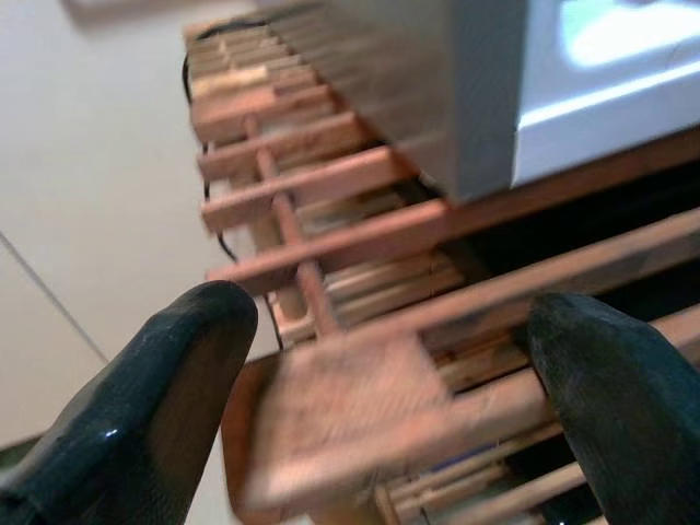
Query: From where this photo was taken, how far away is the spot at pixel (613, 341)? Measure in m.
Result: 0.073 m
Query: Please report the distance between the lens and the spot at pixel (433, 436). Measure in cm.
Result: 9.2 cm
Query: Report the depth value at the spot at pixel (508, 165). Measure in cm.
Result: 13.8 cm
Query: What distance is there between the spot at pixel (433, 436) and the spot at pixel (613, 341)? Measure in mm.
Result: 40 mm
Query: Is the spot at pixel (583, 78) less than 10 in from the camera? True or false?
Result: true
